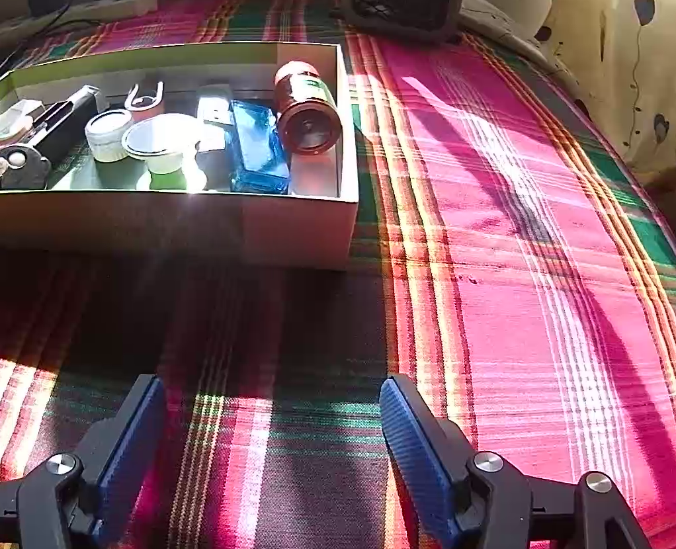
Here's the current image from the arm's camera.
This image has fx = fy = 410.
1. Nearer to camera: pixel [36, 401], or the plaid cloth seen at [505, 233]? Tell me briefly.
Pixel [36, 401] is nearer the lens.
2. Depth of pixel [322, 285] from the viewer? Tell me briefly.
Depth: 5.9 inches.
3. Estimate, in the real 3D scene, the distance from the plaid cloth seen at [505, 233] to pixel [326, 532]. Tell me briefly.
Roughly 5.8 inches.
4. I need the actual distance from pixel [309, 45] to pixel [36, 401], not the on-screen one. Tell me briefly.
That's roughly 9.0 inches.
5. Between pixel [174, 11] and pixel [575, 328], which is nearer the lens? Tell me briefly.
Looks like pixel [575, 328].
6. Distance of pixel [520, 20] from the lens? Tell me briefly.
Around 18.2 inches.
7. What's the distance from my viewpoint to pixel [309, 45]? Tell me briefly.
8.5 inches or so.
